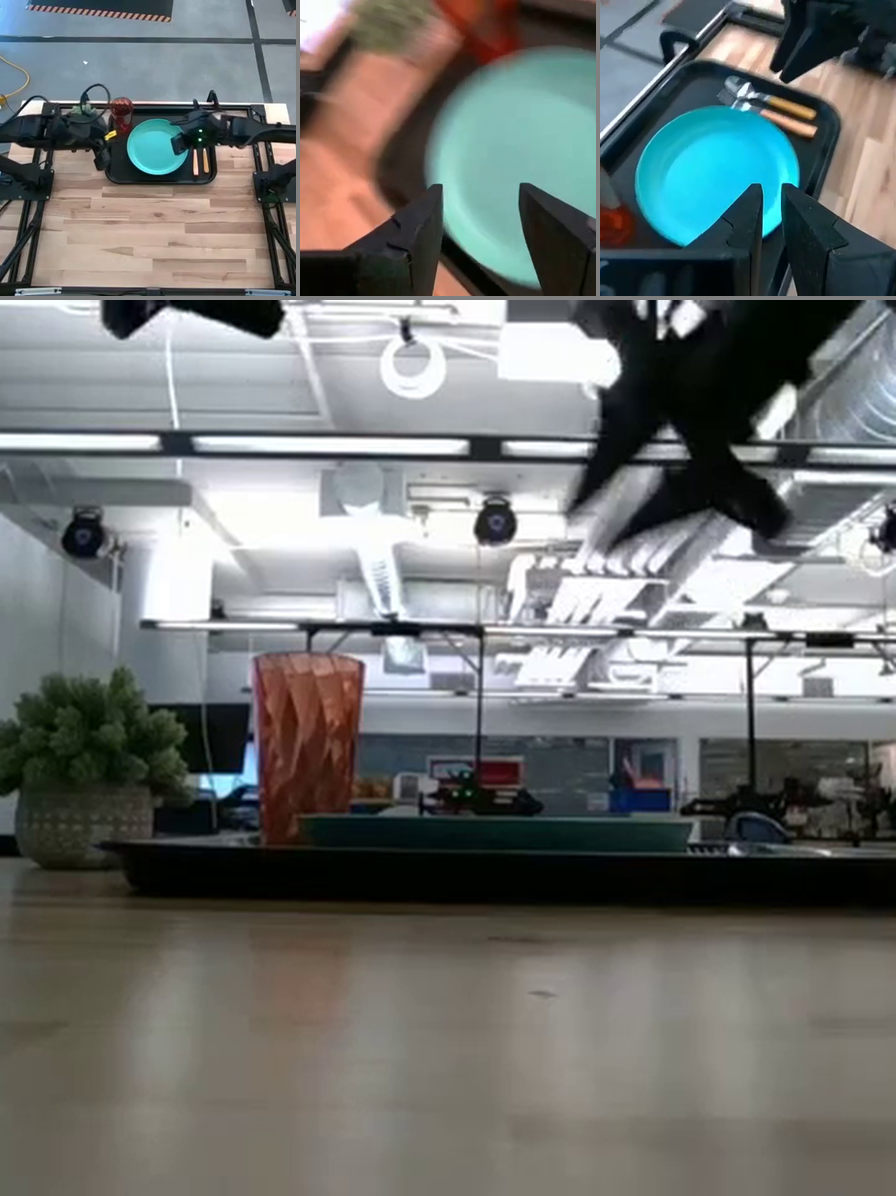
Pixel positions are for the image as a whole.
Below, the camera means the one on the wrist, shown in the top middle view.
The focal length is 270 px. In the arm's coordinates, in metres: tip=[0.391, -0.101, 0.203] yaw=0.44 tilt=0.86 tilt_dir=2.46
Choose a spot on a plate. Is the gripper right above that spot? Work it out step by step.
Plate: at (561, 156)
Spot straight below the gripper: (557, 233)
Offset right in the picture ≈ 0.015 m
Offset up in the picture ≈ 0.084 m
Picture right, in the arm's axes = (cos(yaw), sin(yaw)) = (cos(0.44), sin(0.44)) = (0.905, 0.426)
Picture up, in the arm's axes = (-sin(yaw), cos(yaw)) = (-0.426, 0.905)
Move = offset right × picture right + offset up × picture up = 0.015 × (0.905, 0.426) + 0.084 × (-0.426, 0.905) = (-0.022, 0.082) m
New position = tip + move = (0.391, -0.101) + (-0.022, 0.082) = (0.369, -0.019) m
Length of the move = √((-0.022)² + 0.082²) = 0.085 m
Lined up (within 0.02 m)? 0.085 ≥ 0.02, so no
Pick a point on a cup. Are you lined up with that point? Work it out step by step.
Cup: at (473, 20)
Spot straight below the gripper: (557, 233)
Offset right in the picture ≈ -0.053 m
Offset up in the picture ≈ 0.239 m
Picture right, in the arm's axes = (cos(yaw), sin(yaw)) = (cos(0.44), sin(0.44)) = (0.905, 0.426)
Picture up, in the arm's axes = (-sin(yaw), cos(yaw)) = (-0.426, 0.905)
Move = offset right × picture right + offset up × picture up = -0.053 × (0.905, 0.426) + 0.239 × (-0.426, 0.905) = (-0.150, 0.194) m
New position = tip + move = (0.391, -0.101) + (-0.150, 0.194) = (0.241, 0.093) m
Length of the move = √((-0.150)² + 0.194²) = 0.245 m
Lined up (within 0.02 m)? 0.245 ≥ 0.02, so no
